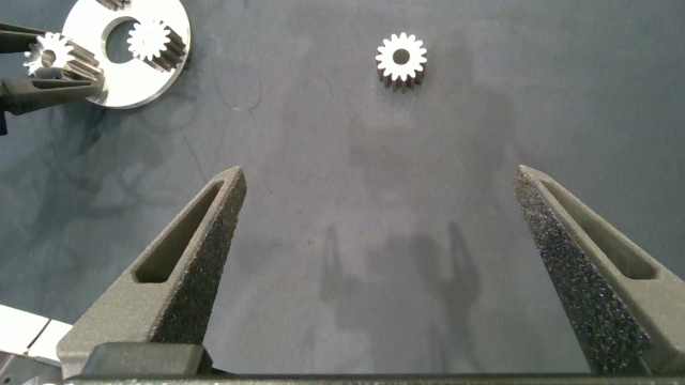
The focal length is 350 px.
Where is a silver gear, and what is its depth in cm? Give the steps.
Pixel: (155, 43)
Edge pixels: (146, 62), (167, 26)
Span in the image = √((167 − 146)² + (62 − 26)²) = 42 px
Physical span ≈ 3.9 cm
Depth = focal length × physical span / span in the image = 350 × 3.9 / 42 = 32.5 cm
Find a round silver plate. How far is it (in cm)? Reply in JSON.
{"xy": [136, 83], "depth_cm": 34.1}
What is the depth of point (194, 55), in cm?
34.3
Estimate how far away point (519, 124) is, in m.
0.292
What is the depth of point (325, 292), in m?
0.299
